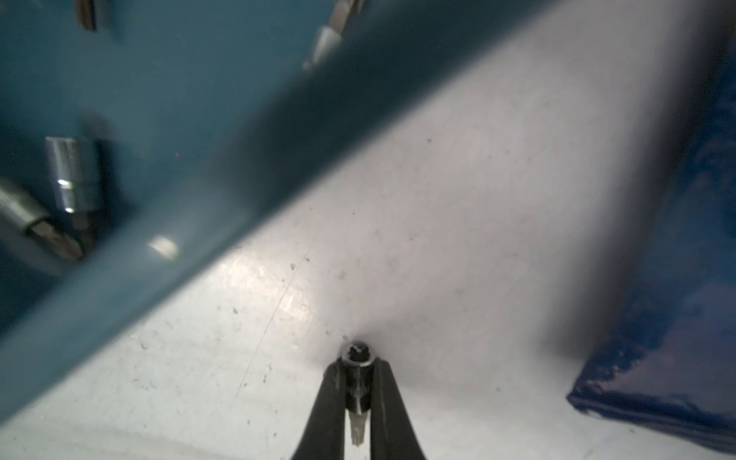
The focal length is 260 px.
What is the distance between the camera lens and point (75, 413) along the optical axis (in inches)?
4.41

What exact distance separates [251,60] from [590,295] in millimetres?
126

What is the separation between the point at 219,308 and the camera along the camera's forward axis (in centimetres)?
9.6

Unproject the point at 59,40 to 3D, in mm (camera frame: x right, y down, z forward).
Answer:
(-89, -53, 76)

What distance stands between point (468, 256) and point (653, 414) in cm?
6.9

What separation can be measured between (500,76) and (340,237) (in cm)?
6.4

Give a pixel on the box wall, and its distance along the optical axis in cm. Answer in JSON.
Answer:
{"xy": [190, 166], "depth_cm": 8.2}

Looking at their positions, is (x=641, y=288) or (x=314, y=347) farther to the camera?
(x=314, y=347)

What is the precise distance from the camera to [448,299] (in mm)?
89

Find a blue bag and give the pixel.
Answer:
(677, 318)

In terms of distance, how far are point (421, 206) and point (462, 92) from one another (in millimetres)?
32

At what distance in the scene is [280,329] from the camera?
0.316 ft

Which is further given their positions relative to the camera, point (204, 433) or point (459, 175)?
point (204, 433)

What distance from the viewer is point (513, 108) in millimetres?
74

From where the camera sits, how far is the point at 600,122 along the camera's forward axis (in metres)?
0.073

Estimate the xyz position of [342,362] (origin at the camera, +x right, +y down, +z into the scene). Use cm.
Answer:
(-0.6, 4.4, 9.2)

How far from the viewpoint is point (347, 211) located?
8.5 cm

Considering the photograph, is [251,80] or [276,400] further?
[276,400]

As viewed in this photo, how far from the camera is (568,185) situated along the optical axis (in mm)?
77
